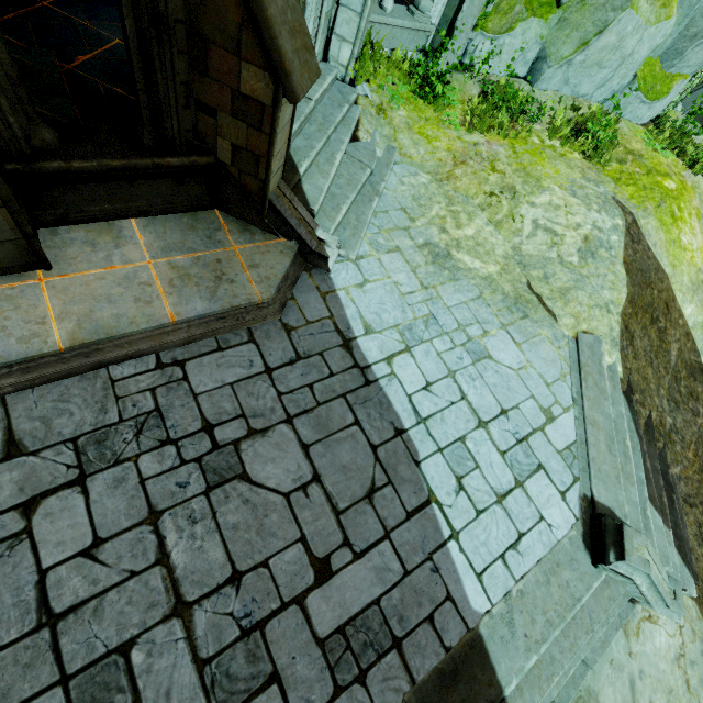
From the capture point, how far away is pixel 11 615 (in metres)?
2.97

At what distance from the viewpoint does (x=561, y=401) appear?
20.1 feet

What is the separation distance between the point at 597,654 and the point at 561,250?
23.3 ft

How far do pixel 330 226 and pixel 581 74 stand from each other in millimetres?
9608

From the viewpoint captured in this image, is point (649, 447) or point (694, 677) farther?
point (649, 447)

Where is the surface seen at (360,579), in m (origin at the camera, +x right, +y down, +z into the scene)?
(0.10, 2.54, 3.92)

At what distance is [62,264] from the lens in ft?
13.7

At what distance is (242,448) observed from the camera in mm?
4141

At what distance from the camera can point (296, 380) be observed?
474 cm

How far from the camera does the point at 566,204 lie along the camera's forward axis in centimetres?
823

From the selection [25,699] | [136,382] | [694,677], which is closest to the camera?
[25,699]

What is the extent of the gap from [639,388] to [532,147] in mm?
6236

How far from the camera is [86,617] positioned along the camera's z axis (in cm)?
311

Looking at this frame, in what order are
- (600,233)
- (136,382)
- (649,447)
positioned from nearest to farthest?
(136,382), (649,447), (600,233)

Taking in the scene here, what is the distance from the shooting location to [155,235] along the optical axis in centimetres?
474

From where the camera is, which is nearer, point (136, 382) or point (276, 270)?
point (136, 382)

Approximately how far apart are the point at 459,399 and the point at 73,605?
500cm

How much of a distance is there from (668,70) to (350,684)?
1658cm

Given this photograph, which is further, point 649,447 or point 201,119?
point 649,447

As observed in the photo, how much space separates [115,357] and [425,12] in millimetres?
10026

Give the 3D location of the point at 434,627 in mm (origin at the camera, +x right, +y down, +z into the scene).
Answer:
(929, 3093, 3936)

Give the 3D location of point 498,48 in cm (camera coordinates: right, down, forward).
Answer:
(392, -809, 940)

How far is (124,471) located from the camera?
3.68 m
